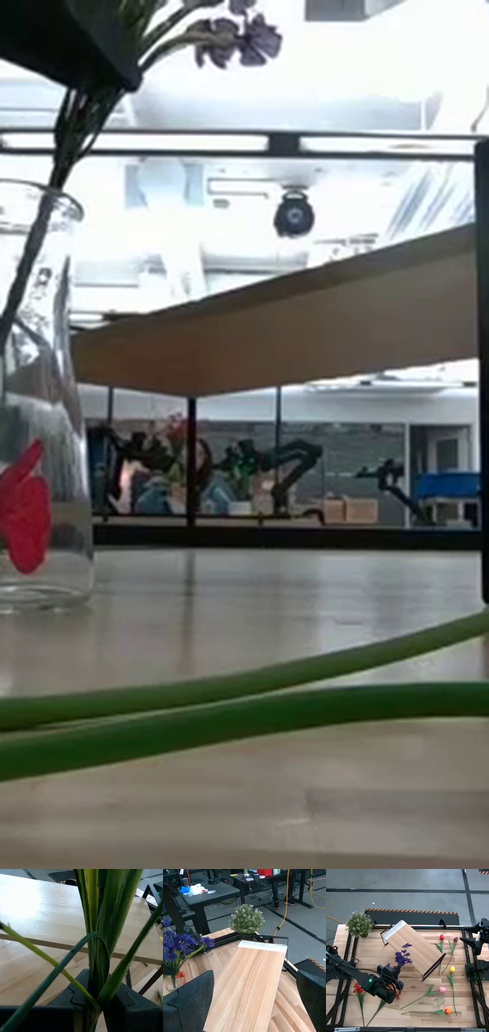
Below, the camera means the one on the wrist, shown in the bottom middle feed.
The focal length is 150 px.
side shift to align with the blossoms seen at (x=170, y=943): 19.3cm to the left.
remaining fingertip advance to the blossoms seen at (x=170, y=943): 24.9cm.
